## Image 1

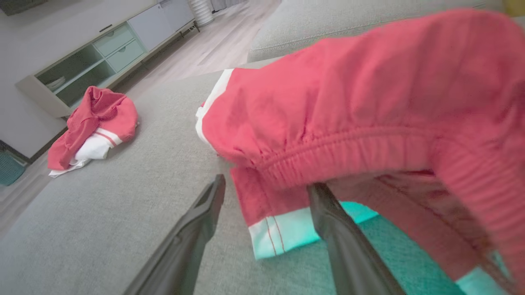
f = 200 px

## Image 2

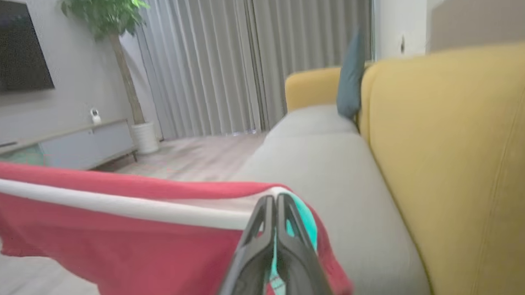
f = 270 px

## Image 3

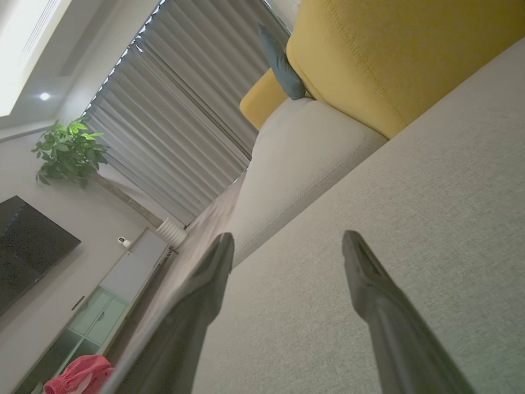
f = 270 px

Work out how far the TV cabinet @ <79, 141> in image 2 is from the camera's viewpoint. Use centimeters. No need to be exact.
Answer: I'd estimate 246cm.
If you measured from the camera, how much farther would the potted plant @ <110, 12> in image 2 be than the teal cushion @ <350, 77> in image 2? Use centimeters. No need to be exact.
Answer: Around 146cm deeper.
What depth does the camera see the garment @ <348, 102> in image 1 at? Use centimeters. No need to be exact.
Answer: The depth is 8cm.
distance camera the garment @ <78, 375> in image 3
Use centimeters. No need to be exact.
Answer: Its depth is about 45cm.
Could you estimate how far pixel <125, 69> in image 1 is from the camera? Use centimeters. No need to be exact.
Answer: Pixel <125, 69> in image 1 sits about 194cm away.
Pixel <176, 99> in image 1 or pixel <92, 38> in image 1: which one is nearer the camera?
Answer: Pixel <176, 99> in image 1 is nearer.
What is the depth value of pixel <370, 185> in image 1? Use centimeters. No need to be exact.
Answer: Its depth is about 10cm.
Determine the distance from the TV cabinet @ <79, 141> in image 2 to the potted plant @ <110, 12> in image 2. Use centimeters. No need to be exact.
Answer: They're about 153cm apart.
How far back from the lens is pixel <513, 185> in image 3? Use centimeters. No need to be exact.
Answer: Pixel <513, 185> in image 3 sits about 20cm away.
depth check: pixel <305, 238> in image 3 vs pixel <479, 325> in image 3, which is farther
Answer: I think pixel <305, 238> in image 3.
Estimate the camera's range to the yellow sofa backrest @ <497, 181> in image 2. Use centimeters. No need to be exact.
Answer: It's 32cm away.
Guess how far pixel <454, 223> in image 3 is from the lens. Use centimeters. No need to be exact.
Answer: Looks like 22cm.
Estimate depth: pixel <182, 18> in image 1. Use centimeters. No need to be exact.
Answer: About 250cm from the camera.
